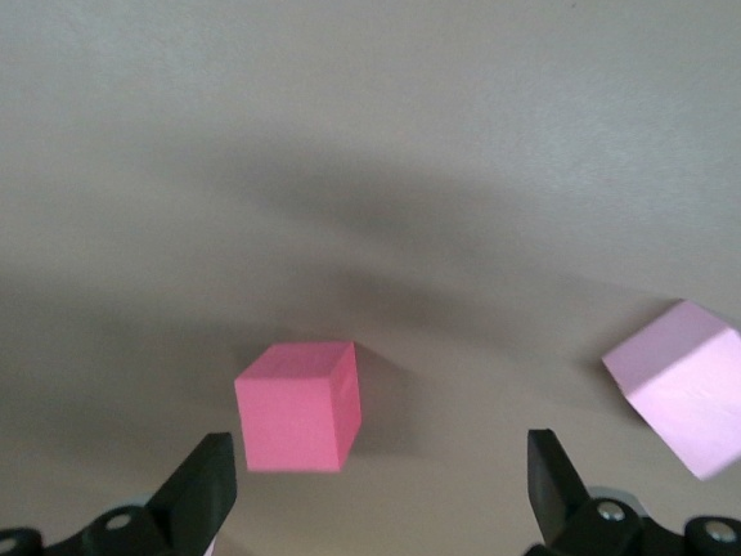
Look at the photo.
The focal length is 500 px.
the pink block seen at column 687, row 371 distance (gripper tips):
17.1 cm
